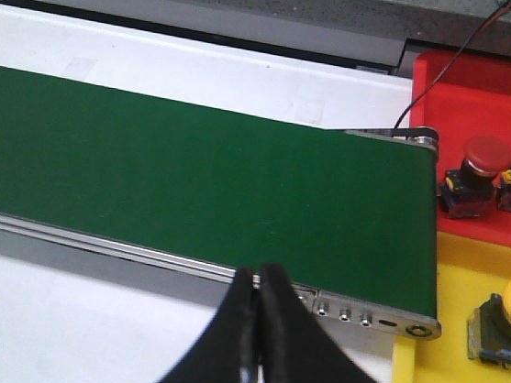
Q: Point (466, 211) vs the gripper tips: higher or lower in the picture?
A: Higher.
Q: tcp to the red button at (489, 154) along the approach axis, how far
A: 0.247 meters.
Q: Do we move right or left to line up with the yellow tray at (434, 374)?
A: Right.
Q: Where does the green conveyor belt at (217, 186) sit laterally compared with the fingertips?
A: Left by 0.033 meters.
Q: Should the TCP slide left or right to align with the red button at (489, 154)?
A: Right.
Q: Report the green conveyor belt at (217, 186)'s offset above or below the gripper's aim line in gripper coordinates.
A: Down by 0.056 meters.
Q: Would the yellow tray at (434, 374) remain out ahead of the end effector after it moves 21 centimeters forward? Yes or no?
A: No.
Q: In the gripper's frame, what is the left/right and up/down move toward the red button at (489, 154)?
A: Right by 0.181 meters, down by 0.038 meters.
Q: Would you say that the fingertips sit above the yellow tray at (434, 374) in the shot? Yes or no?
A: Yes.
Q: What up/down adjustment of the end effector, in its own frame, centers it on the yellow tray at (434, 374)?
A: Down by 0.177 meters.
